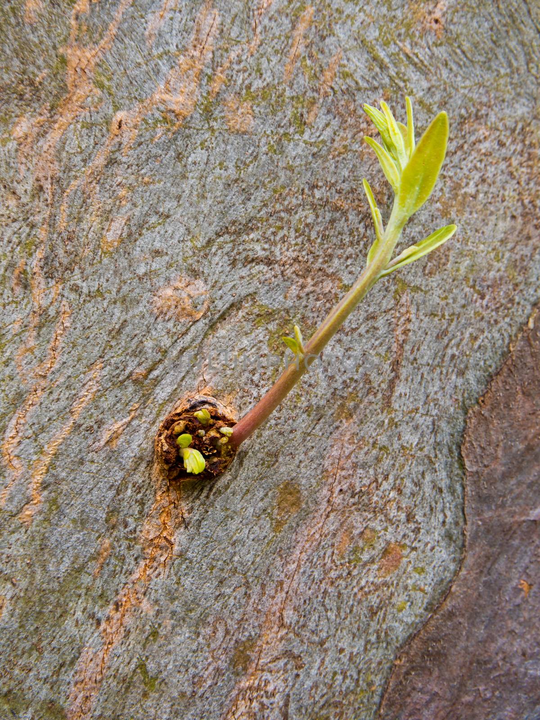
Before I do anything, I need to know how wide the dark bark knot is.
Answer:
0.017 m.
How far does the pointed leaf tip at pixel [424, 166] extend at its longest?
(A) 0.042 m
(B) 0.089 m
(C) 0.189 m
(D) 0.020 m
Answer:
D
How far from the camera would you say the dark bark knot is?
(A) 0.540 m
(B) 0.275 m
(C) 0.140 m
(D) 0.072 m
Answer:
C
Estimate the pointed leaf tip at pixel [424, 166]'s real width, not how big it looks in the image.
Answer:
0.006 m.
